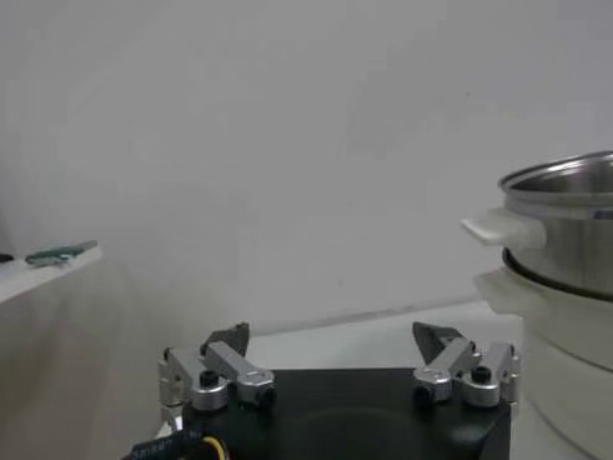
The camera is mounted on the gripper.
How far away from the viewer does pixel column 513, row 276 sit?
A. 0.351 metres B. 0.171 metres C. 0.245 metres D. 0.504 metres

A

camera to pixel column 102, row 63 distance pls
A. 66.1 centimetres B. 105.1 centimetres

A

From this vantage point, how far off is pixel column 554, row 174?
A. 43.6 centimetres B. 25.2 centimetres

A

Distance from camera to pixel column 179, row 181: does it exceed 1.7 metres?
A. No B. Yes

A

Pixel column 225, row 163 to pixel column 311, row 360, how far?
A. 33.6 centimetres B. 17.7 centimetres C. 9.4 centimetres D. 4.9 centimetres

A

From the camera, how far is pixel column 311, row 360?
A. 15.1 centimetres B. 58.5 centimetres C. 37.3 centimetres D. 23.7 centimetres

B

